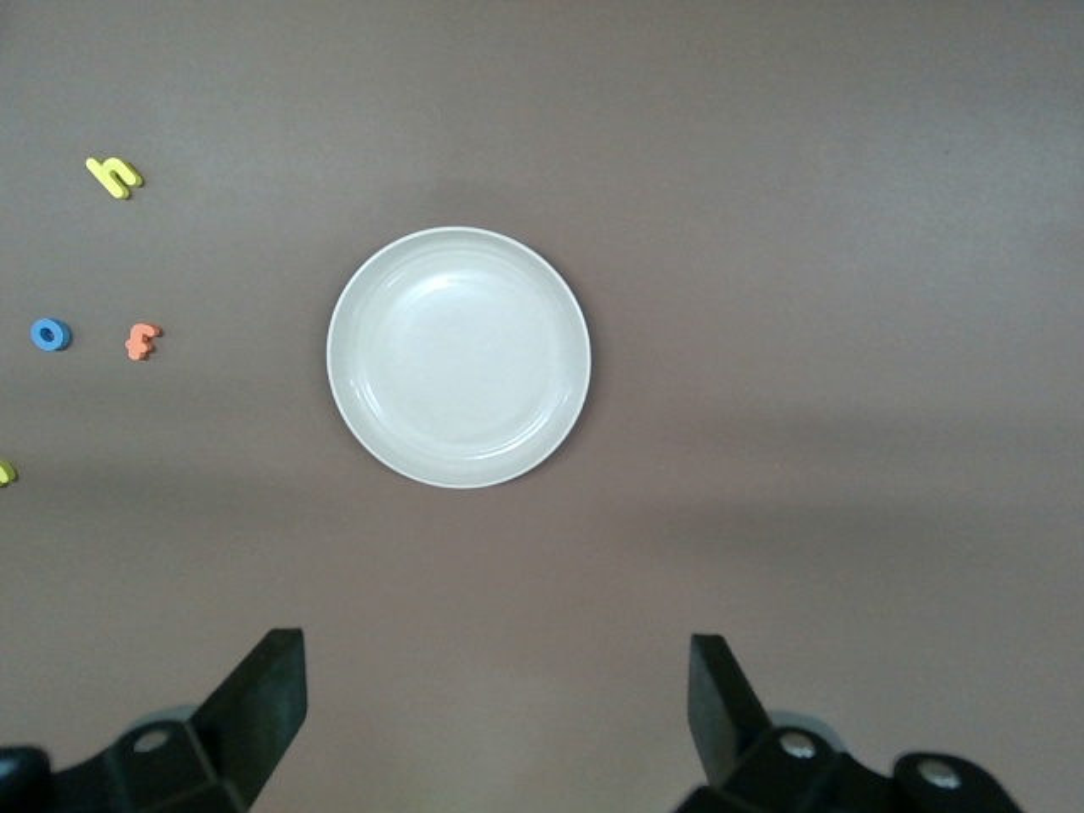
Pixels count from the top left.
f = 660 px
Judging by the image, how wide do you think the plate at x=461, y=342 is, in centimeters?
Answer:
19.9 cm
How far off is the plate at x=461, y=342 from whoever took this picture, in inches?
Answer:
20.1 in
